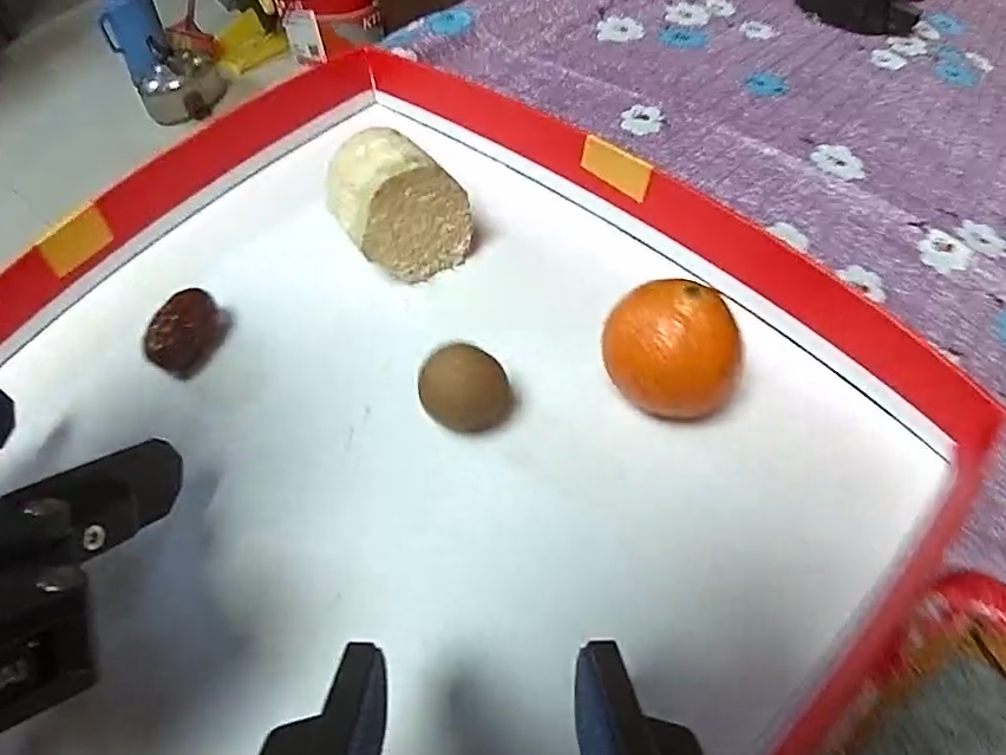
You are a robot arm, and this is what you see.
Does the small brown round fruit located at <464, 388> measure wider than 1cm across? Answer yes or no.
yes
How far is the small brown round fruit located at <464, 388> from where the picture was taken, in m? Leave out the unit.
0.171
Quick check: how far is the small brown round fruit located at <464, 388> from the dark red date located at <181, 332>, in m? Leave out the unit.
0.087
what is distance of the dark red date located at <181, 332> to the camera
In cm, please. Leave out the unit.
19.3
